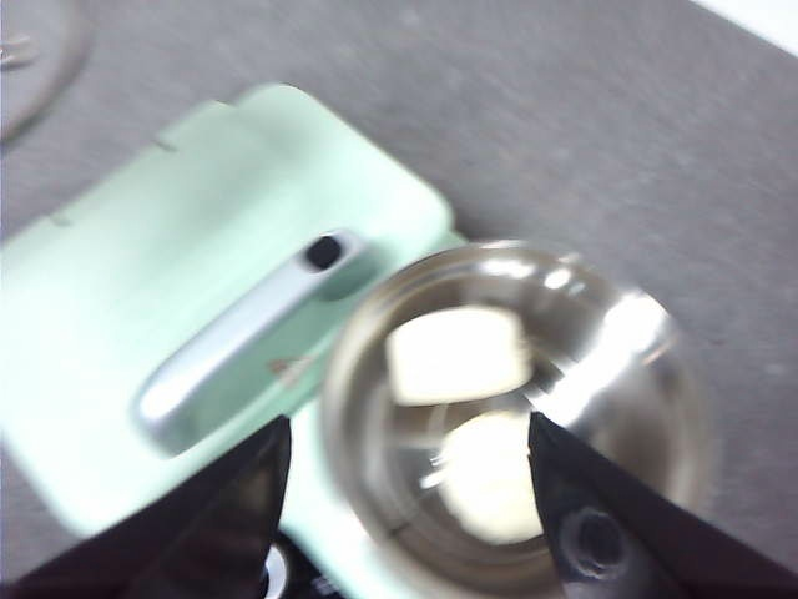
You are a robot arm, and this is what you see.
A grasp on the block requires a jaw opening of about 1.6 inches.
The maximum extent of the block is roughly 2.7 inches.
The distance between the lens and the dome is 9.1 inches.
